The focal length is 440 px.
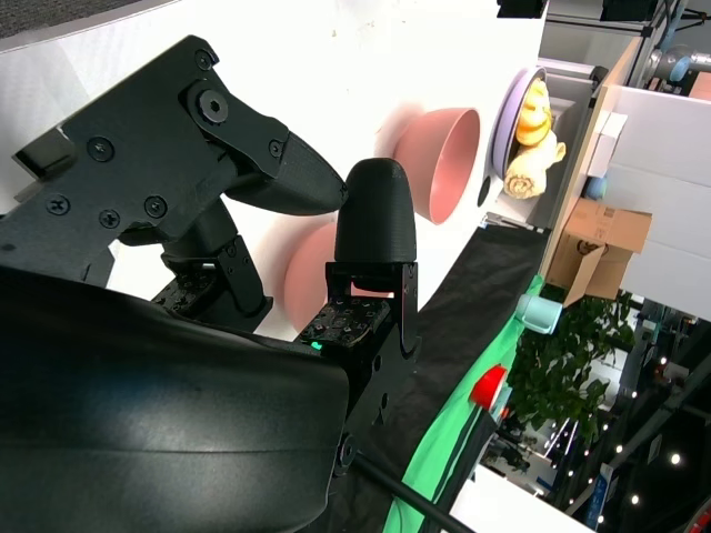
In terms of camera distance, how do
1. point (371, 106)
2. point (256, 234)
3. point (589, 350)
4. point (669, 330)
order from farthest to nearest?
1. point (669, 330)
2. point (589, 350)
3. point (371, 106)
4. point (256, 234)

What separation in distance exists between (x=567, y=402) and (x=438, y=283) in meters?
3.39

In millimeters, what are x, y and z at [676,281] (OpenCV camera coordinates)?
(1532, 58, 2091)

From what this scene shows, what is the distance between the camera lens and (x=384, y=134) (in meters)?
0.41

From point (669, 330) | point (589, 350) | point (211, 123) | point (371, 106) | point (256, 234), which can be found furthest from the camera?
point (669, 330)

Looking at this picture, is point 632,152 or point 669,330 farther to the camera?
point 669,330

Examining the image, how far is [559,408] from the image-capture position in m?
3.58

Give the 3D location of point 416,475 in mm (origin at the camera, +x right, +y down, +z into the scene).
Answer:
(106, 379, 802)

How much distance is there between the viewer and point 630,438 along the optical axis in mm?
4979

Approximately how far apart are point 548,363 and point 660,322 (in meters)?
2.08

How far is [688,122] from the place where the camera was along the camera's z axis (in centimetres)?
169.0

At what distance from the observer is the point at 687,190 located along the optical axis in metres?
1.82

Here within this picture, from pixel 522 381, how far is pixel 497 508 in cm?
216.6

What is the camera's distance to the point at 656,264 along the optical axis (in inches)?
82.12

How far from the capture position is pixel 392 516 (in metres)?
0.77

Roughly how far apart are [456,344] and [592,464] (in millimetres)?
5320

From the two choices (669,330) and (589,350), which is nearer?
(589,350)

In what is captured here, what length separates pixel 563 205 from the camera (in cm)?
166.5

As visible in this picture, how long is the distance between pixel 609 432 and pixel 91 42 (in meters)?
6.07

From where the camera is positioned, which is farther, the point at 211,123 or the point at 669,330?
the point at 669,330

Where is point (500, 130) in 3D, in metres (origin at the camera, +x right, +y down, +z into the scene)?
(0.208, -0.204, 0.641)

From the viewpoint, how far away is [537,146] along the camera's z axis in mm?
665

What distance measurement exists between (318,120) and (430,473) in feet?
2.46
